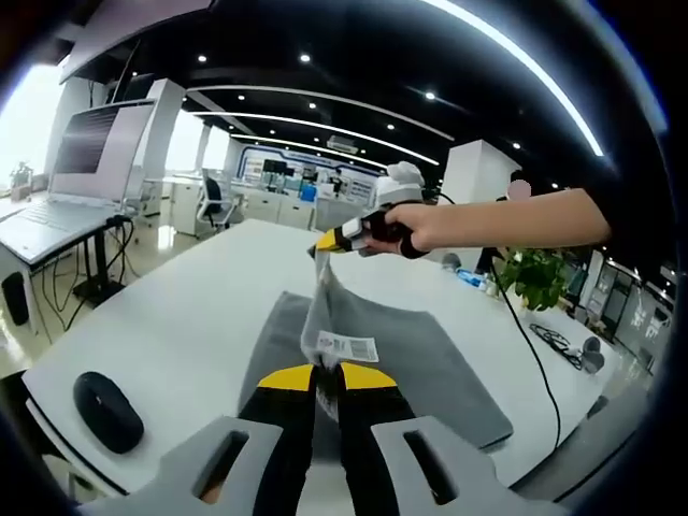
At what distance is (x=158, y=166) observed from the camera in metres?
2.981

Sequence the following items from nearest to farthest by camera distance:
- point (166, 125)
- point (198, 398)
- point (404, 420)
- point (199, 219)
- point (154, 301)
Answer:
point (404, 420) → point (198, 398) → point (154, 301) → point (199, 219) → point (166, 125)

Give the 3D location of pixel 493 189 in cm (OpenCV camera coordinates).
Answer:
(251.3, -115.5, 287.1)

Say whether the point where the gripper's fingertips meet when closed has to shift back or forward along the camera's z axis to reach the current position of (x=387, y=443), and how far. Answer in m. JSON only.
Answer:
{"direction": "back", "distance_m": 0.074}

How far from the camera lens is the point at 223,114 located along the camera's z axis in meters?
4.478

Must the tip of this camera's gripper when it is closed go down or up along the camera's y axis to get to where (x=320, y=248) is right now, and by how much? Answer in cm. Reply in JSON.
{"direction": "up", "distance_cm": 7.2}

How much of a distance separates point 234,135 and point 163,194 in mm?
3389

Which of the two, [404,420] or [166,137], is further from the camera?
[166,137]

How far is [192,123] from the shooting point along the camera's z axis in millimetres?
4085

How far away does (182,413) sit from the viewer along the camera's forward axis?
151 mm

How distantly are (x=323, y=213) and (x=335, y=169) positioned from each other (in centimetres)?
348.8

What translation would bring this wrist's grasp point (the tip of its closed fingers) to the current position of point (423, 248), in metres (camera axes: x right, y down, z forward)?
(0.114, -0.068, 0.155)

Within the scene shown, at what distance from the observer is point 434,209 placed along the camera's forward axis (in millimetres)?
262

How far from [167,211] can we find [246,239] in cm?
373.0

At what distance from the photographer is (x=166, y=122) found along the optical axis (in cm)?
268.5

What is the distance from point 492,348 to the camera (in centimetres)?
42.7

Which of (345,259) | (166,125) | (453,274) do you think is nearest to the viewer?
(345,259)

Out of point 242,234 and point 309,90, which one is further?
point 309,90

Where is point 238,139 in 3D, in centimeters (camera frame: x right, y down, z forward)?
(-296.8, -371.2, 572.1)

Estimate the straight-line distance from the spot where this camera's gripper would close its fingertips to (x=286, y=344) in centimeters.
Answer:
21.6

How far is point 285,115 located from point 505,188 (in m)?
5.131

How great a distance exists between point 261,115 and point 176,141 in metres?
2.209

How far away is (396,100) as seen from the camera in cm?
296.8

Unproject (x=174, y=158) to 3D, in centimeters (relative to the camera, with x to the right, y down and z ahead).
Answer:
(-370.1, -237.1, 385.6)

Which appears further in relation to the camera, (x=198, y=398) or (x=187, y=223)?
(x=187, y=223)

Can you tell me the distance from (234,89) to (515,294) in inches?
215.22

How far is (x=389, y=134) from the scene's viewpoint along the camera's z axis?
4.594 meters
